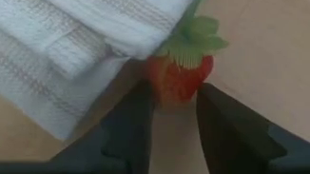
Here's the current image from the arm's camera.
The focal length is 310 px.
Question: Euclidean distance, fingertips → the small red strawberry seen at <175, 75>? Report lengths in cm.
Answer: around 1.1 centimeters

